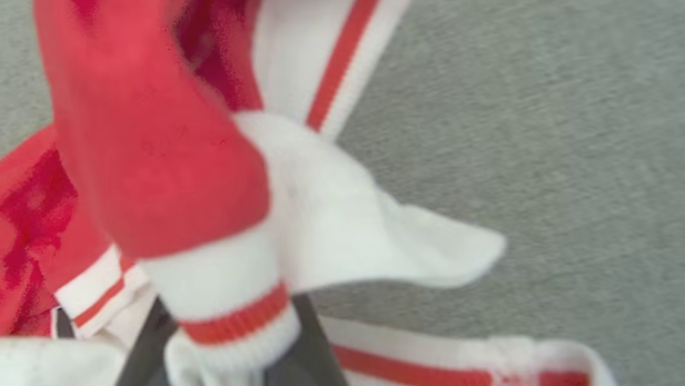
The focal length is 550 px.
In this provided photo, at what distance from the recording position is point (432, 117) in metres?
0.180

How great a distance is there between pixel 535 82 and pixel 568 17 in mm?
23

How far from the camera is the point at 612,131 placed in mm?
179

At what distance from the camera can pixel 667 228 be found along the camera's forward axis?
17.4 cm

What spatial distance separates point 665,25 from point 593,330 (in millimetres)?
92

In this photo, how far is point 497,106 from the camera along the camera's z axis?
0.591ft

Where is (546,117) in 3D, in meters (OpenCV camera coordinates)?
(0.058, -0.022, 0.179)

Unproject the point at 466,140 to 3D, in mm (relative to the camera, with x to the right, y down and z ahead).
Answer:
(36, -16, 179)

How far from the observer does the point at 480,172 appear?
0.581 feet

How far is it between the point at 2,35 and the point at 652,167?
0.740 ft

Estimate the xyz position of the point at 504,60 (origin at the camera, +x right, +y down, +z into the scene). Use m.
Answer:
(0.047, -0.040, 0.183)

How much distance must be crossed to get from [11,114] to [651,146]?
8.28 inches

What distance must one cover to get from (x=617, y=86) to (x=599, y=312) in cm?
6.5

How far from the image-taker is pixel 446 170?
0.582 feet

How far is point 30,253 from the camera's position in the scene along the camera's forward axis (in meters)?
0.174

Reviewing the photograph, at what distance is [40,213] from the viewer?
0.176 meters

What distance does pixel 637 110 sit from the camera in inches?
7.07
